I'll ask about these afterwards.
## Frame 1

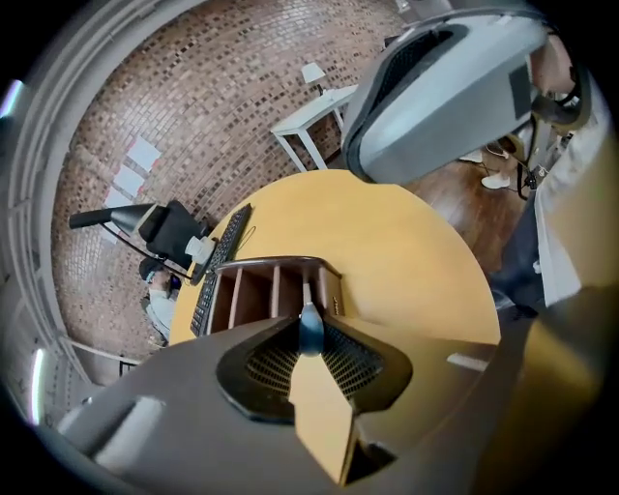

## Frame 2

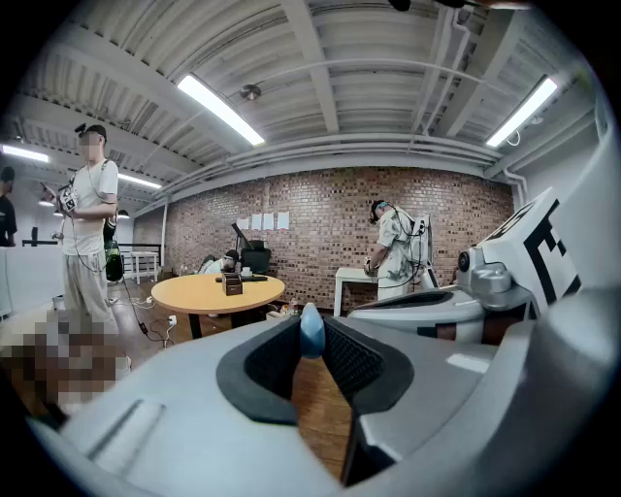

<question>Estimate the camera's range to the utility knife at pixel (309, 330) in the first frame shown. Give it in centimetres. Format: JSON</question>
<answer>{"value_cm": 9.4}</answer>
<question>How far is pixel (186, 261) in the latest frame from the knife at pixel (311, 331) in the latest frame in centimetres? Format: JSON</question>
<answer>{"value_cm": 462.6}</answer>
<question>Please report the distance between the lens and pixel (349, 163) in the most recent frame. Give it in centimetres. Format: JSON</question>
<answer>{"value_cm": 223.5}</answer>
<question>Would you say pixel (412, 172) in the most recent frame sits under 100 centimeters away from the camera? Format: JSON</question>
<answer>{"value": false}</answer>
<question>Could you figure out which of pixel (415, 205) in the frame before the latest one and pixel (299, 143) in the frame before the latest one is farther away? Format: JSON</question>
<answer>{"value": "pixel (299, 143) in the frame before the latest one"}</answer>
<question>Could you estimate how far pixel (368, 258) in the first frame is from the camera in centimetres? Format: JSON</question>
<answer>{"value_cm": 21.7}</answer>
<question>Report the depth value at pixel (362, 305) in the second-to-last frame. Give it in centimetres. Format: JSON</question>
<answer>{"value_cm": 19.0}</answer>
